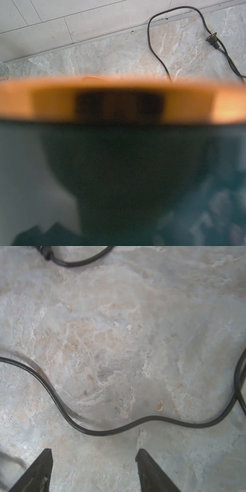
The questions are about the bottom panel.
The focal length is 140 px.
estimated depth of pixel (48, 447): 13 centimeters.
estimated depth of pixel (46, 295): 15 centimeters.
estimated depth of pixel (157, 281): 19 centimeters.
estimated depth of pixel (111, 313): 17 centimeters.
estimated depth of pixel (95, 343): 16 centimeters.
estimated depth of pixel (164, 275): 20 centimeters.
